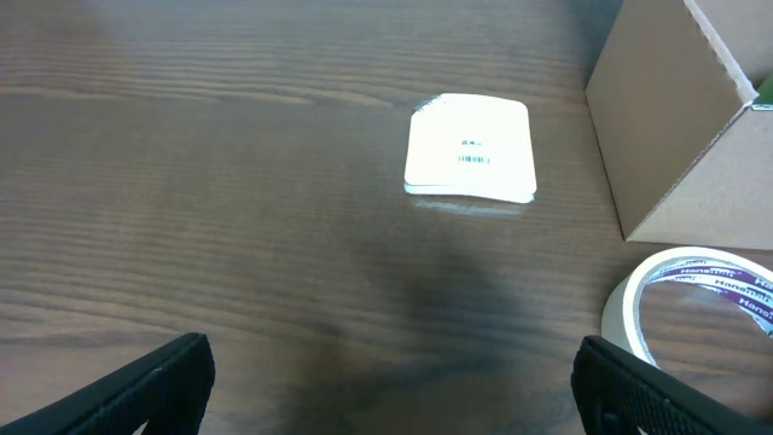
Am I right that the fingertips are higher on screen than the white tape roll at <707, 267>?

no

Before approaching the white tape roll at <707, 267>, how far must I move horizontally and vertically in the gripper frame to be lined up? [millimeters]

right 158 millimeters, then down 34 millimeters

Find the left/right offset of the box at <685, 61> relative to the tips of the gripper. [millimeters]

right 135 millimeters

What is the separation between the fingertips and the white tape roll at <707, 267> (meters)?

0.186 meters

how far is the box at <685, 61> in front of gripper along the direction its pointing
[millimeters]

119 millimeters

